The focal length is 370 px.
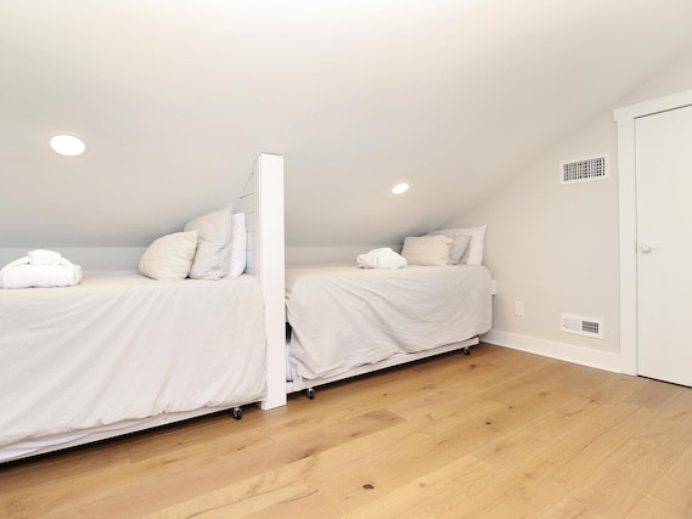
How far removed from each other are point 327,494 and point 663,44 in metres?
3.06

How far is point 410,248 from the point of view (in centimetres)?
355

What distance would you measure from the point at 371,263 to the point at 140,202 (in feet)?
5.29

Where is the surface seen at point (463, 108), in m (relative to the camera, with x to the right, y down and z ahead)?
(0.73, -0.93, 2.36)

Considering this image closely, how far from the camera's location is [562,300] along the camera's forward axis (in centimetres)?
306

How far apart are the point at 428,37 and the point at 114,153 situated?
5.43 feet

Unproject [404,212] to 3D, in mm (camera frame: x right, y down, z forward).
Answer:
(518, -425, 3380)

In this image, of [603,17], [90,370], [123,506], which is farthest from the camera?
[603,17]

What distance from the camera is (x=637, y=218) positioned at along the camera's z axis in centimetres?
265

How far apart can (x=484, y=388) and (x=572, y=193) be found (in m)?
1.68

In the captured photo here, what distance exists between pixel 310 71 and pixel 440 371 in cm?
217

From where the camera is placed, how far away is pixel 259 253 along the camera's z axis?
2105 mm

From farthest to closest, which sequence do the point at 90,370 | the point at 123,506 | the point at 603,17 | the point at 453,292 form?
the point at 453,292, the point at 603,17, the point at 90,370, the point at 123,506

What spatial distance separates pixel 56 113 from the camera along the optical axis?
1.61 m

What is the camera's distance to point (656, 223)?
2.56 m

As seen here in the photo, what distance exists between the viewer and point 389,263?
9.28ft

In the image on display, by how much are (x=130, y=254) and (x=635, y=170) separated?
3.55 meters

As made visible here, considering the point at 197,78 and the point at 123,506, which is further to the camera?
the point at 197,78

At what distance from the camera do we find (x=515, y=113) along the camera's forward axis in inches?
101

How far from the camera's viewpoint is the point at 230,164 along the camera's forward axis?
2.18 m

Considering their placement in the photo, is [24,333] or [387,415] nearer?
[24,333]

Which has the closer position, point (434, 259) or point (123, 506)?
point (123, 506)

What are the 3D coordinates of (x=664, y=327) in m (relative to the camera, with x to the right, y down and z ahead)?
(2.08, 0.44, 2.54)
